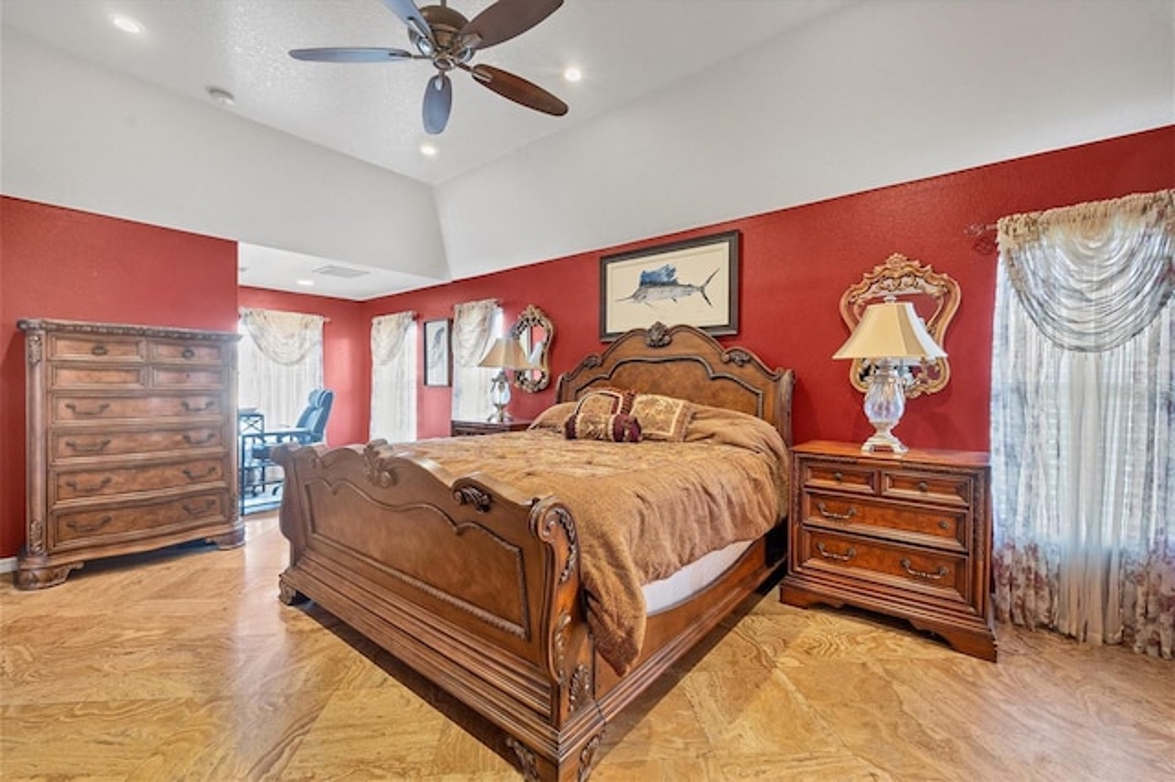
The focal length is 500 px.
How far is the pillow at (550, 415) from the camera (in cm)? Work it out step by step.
Opposite edges: (529, 428), (576, 402)
Real size ~ 42.1 cm
Size in pixels = sqrt((576 - 529)**2 + (428 - 402)**2) = 54 px
Depth = focal length * real size / size in pixels = 500 * 42.1 / 54 = 389.8 cm
